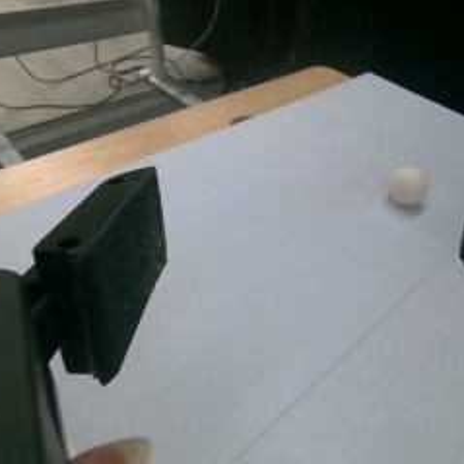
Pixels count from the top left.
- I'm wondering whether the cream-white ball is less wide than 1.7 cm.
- No
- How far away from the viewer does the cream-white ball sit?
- Somewhere near 41.6 cm.
